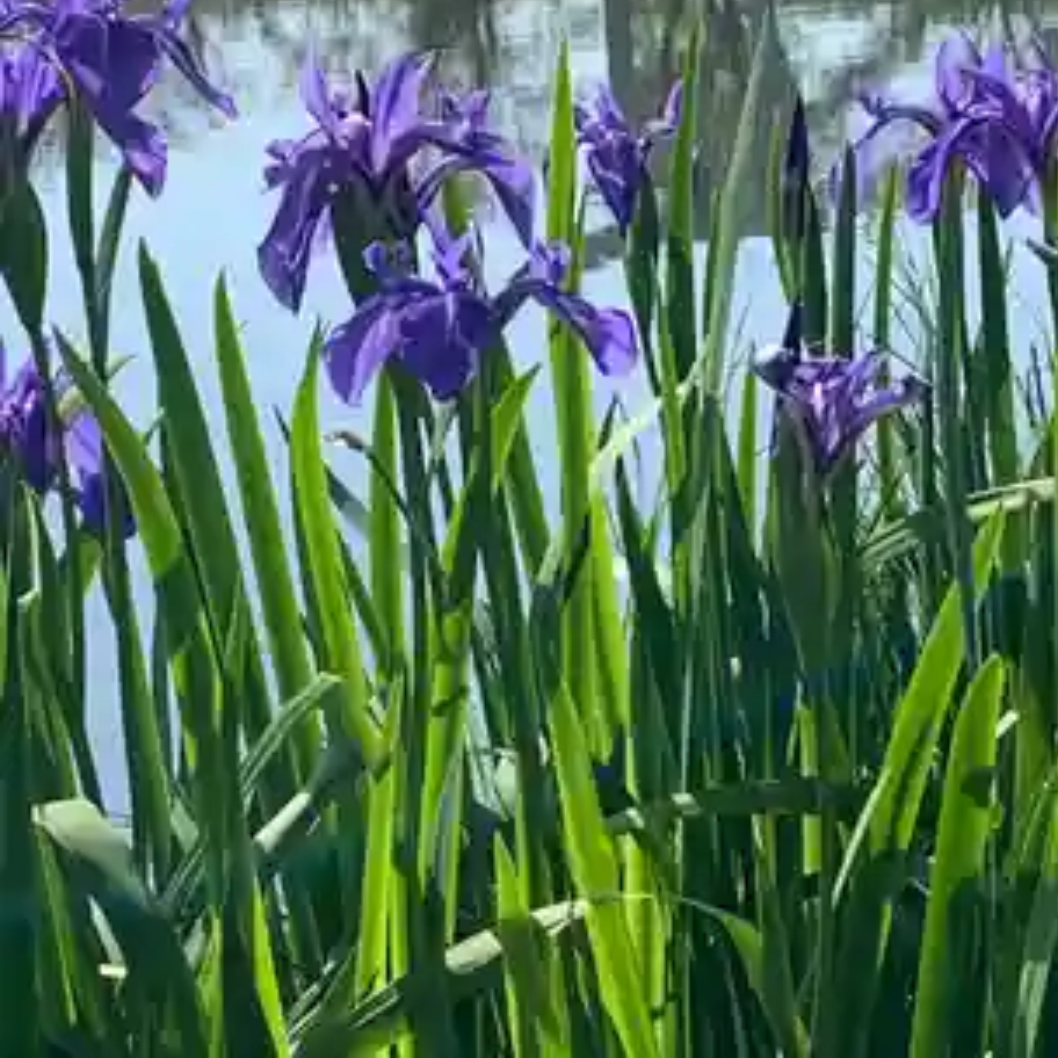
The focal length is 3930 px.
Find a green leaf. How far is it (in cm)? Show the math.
Pixel: (262, 520)
Endpoints: (217, 283), (308, 770)
Size in the image = √((308 - 217)² + (770 - 283)²) = 495 px
Physical size ≈ 23.0 cm
Depth = focal length × physical size / size in the image = 3930 × 23.0 / 495 = 182.6 cm
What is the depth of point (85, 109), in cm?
165.2
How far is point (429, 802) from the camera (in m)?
1.659
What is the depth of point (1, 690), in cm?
160.7
